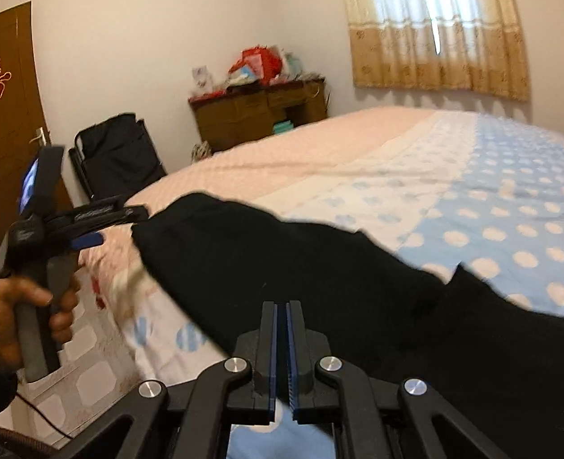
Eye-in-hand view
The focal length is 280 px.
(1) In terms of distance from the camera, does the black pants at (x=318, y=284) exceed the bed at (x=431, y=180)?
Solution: nope
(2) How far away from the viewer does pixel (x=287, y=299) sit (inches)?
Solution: 8.6
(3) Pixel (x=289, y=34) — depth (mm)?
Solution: 2280
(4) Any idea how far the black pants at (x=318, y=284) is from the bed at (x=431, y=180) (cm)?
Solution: 29.8
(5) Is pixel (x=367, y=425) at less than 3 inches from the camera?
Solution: yep
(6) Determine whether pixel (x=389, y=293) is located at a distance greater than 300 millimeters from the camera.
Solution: nope
